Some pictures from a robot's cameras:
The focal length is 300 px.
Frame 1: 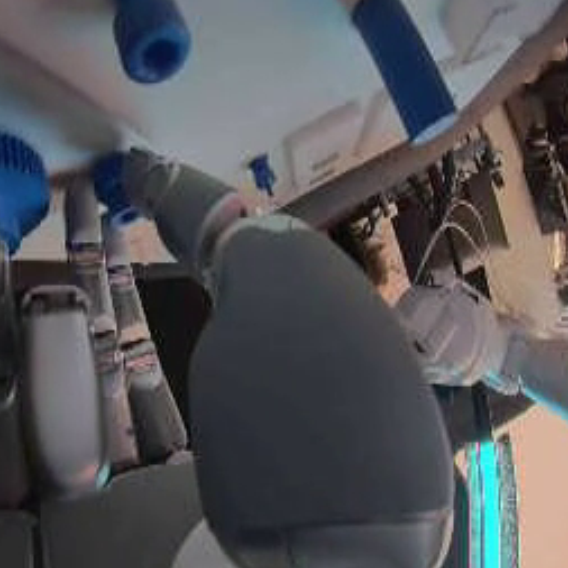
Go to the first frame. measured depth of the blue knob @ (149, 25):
44 mm
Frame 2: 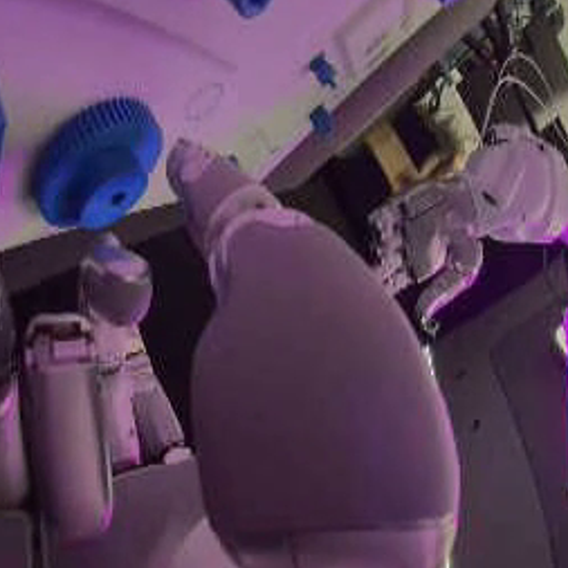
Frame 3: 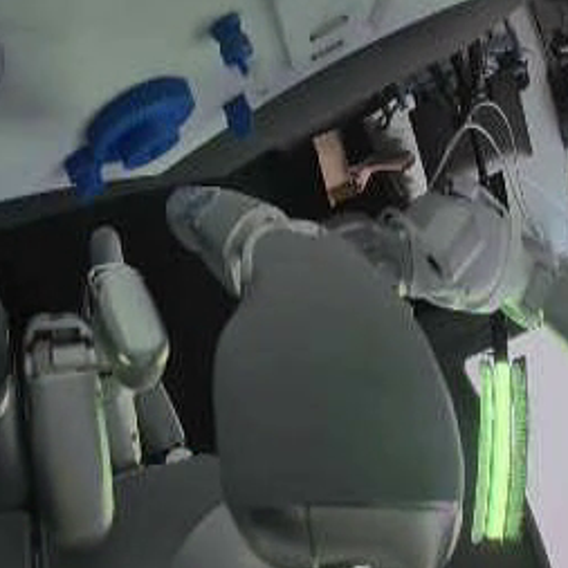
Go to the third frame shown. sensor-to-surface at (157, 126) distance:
135 mm
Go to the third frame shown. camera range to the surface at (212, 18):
106 mm
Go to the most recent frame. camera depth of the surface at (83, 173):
138 mm
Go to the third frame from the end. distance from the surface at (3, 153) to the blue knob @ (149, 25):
60 mm
